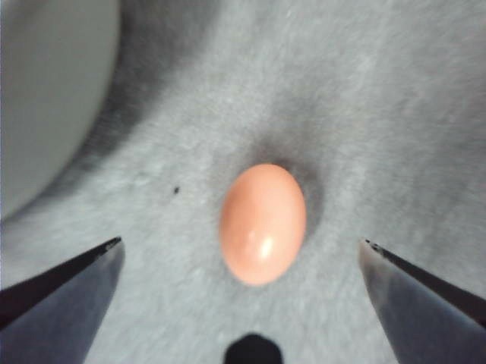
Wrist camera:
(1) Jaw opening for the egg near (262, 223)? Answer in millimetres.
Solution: approx. 41 millimetres
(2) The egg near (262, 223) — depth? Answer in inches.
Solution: approx. 6.1 inches
